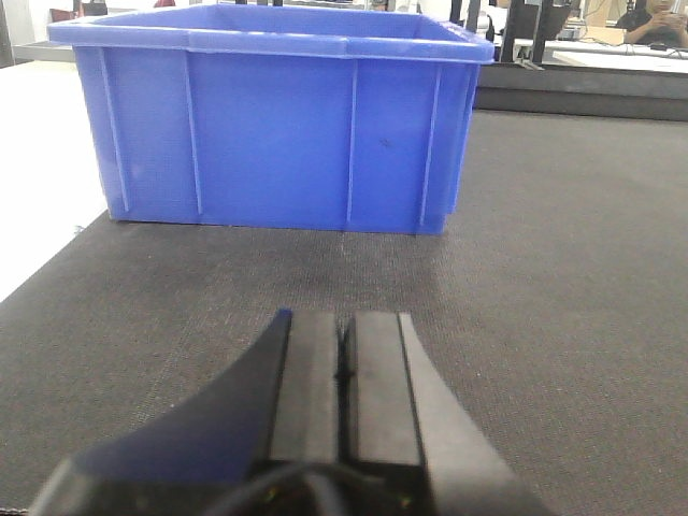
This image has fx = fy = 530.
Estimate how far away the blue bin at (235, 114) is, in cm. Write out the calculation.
Real size ≈ 32.0 cm
Edges: (86, 108), (469, 125)
Apparent size = √((469 − 86)² + (125 − 108)²) = 383 px
Distance from the camera = focal length × real size / apparent size = 530 × 32.0 / 383 = 44.3 cm
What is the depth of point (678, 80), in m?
0.982
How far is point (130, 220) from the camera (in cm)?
49.2
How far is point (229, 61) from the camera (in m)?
0.418
